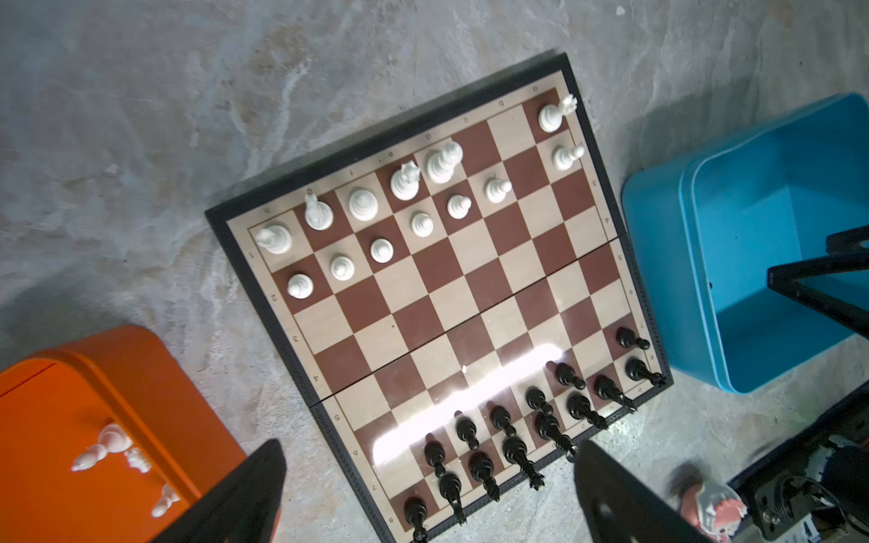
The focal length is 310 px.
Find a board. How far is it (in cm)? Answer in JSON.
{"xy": [447, 301], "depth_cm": 23.7}
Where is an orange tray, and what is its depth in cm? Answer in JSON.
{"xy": [140, 376], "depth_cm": 18.8}
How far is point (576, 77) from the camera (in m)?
0.258
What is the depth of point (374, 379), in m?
0.231
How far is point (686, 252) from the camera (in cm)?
23.2
